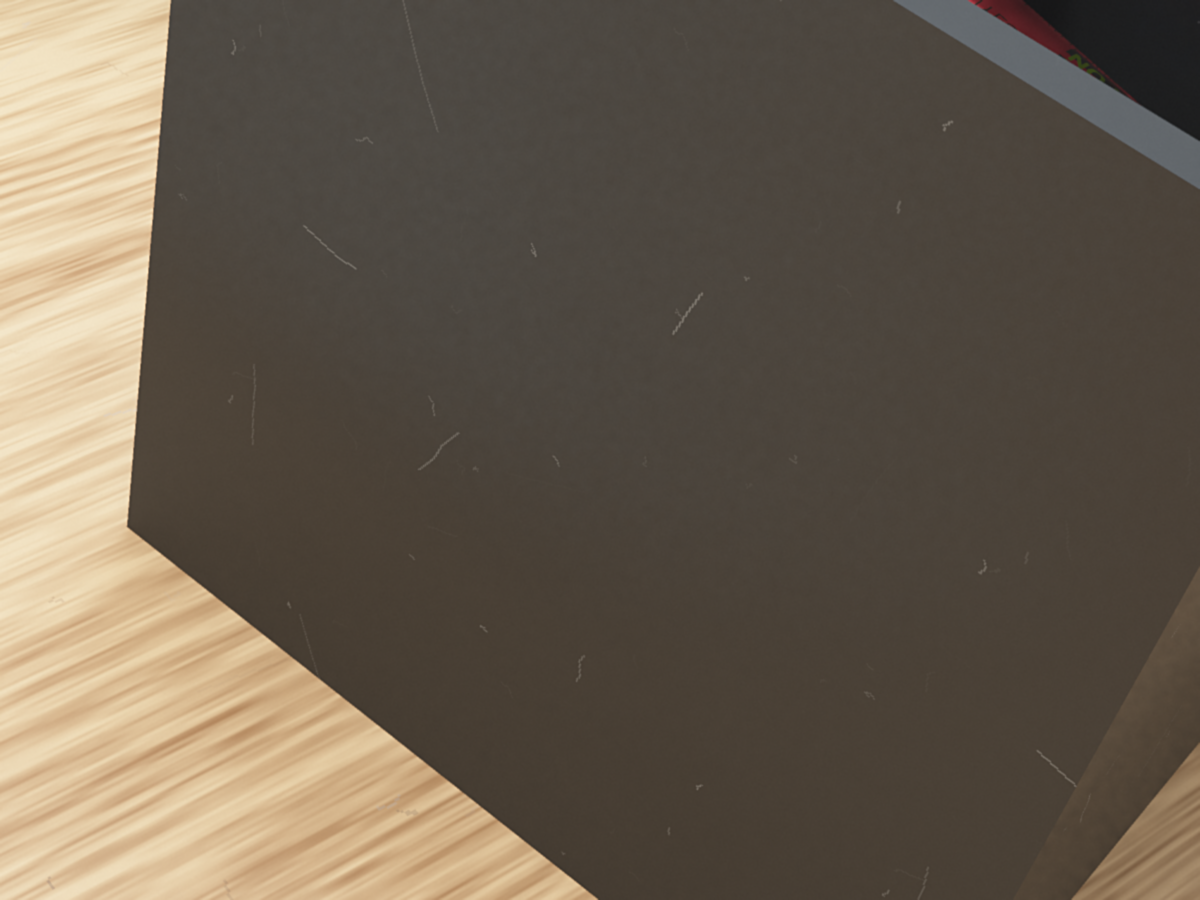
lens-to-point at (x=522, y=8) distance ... 0.386 metres
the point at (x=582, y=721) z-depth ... 0.471 metres
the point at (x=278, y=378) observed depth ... 0.476 metres
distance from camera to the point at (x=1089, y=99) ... 0.334 metres
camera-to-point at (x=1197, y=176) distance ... 0.327 metres
